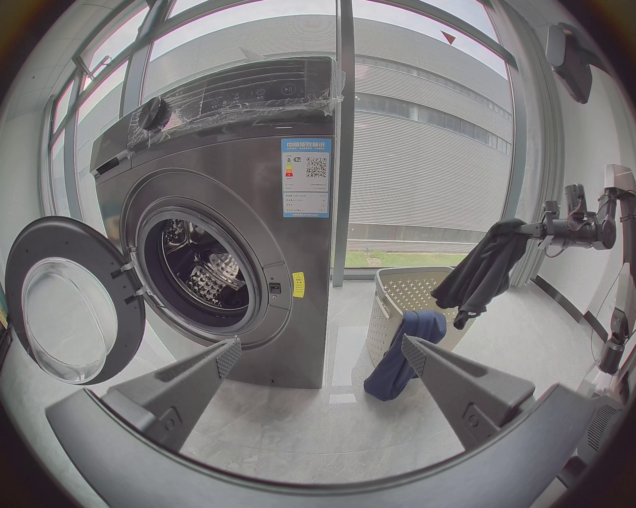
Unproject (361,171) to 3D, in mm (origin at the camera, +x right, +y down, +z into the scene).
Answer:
(245, -465, 900)

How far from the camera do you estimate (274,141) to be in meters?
0.199

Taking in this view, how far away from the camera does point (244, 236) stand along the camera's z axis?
272 mm

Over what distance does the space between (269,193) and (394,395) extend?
0.665 m

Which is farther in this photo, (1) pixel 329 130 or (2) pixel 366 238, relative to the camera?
(2) pixel 366 238

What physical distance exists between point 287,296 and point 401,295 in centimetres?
52.8

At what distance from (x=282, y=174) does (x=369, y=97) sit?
95.0cm

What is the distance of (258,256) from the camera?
0.946 feet

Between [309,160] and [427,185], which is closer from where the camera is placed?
[309,160]

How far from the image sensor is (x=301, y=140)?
0.199 meters

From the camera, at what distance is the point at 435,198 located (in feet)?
3.144

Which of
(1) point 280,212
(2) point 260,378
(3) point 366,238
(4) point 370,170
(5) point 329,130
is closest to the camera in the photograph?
(5) point 329,130

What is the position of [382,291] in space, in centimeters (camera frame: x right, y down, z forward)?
(19.2, 11.4, 49.1)

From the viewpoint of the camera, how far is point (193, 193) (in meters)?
0.239

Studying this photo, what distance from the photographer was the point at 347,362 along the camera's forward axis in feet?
2.001

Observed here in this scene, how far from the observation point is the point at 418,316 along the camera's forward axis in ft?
1.215

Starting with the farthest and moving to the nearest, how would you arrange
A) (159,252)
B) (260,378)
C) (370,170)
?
1. (370,170)
2. (260,378)
3. (159,252)

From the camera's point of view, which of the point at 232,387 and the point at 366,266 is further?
the point at 366,266

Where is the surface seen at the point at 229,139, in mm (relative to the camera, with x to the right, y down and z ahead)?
(-123, -158, 196)

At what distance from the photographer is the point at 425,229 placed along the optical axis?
105.8cm

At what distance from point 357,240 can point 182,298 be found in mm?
962

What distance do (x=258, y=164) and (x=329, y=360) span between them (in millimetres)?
698

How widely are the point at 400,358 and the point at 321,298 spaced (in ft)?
1.008
